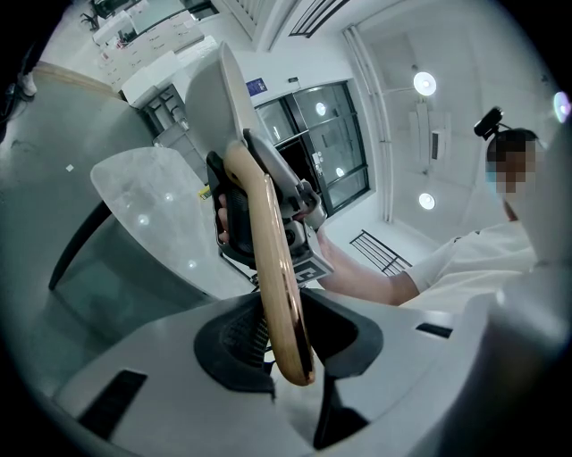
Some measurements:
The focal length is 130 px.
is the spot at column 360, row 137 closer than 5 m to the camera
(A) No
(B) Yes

B

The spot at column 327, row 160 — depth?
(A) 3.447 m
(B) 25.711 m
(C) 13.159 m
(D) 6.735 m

A

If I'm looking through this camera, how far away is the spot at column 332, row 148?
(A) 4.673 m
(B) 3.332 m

B

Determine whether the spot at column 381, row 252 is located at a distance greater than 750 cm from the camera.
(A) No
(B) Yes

A

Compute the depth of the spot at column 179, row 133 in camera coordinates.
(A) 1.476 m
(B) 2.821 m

A

